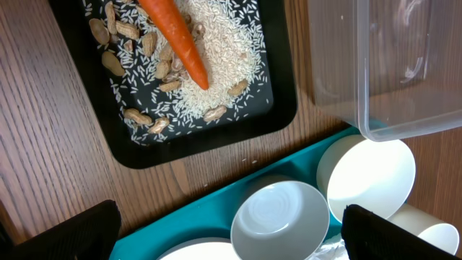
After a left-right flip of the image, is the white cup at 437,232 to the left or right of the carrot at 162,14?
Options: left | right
left
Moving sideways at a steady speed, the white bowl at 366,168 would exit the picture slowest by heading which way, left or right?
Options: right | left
left
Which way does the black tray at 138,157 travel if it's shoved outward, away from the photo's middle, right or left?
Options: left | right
left
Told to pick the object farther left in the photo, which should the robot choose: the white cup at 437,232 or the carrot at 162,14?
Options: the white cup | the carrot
the carrot
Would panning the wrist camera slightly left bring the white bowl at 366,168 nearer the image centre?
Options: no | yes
no
